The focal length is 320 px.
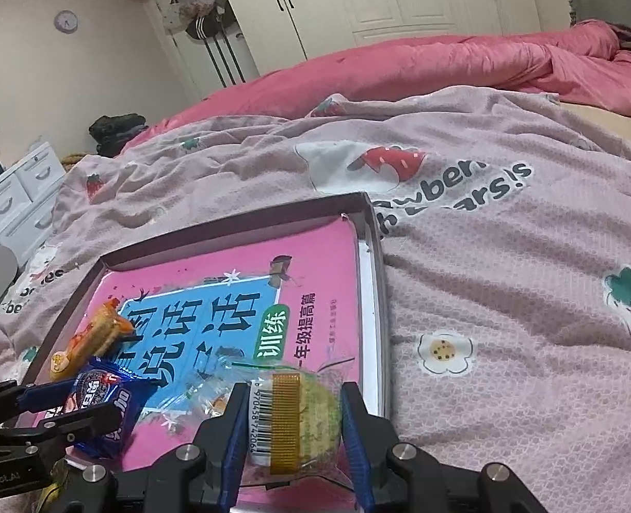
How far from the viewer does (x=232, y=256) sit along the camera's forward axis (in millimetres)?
276

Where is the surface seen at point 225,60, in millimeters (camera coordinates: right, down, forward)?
(-845, -2031, 2674)

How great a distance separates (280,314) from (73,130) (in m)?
2.28

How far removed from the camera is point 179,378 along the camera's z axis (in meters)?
0.18

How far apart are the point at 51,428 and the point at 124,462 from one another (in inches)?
2.22

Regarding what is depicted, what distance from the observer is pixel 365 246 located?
22.7cm

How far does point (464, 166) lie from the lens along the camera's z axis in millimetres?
239

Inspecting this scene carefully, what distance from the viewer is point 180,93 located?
281.3cm

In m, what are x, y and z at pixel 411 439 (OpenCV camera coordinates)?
(0.045, 0.081, 0.122)

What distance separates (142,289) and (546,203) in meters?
0.36

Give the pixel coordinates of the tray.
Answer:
[378,310]

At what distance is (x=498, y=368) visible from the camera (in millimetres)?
136

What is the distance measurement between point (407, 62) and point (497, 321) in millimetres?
605

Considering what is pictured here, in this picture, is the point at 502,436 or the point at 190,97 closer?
the point at 502,436

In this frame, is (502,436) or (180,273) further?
(180,273)

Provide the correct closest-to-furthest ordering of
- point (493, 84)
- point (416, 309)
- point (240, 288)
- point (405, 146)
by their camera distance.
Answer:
point (416, 309) < point (240, 288) < point (405, 146) < point (493, 84)

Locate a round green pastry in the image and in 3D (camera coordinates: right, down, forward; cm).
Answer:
[306, 429], at (-0.3, 6.2, 10.3)

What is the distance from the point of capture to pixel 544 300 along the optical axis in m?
0.15

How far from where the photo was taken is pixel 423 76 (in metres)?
0.55
